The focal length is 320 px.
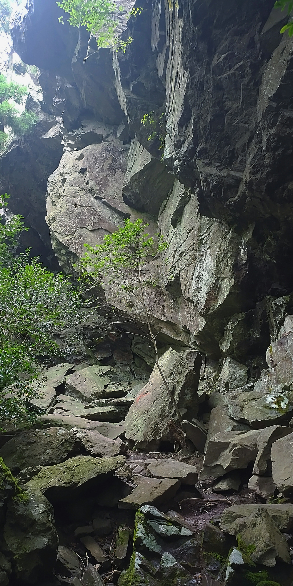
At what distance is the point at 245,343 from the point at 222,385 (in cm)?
131

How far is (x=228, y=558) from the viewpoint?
306 cm

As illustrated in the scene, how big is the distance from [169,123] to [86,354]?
1091cm

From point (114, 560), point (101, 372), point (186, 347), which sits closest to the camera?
point (114, 560)

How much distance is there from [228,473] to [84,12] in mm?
16601

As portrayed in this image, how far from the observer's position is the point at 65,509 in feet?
14.6

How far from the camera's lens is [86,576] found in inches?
132

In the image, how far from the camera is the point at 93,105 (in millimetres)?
17750

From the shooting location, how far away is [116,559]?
12.1 feet

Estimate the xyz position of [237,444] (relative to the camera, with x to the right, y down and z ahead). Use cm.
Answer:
(153, 254, 529)

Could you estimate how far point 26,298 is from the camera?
9422 millimetres

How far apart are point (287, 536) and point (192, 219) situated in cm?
911

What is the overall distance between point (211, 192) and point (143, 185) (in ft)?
20.0

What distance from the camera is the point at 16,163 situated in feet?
66.4

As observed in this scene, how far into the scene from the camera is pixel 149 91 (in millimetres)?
12141

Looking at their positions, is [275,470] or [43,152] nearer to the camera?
[275,470]

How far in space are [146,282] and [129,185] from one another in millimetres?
5768

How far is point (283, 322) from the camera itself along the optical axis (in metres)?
7.30

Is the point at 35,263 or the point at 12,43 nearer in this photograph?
the point at 35,263

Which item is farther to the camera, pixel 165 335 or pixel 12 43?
pixel 12 43

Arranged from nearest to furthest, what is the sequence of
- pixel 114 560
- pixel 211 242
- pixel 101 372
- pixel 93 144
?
pixel 114 560 < pixel 211 242 < pixel 101 372 < pixel 93 144

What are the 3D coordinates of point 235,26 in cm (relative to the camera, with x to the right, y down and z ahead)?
(203, -605, 717)

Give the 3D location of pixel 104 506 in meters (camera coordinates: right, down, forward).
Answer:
(-0.62, 3.14, 4.64)
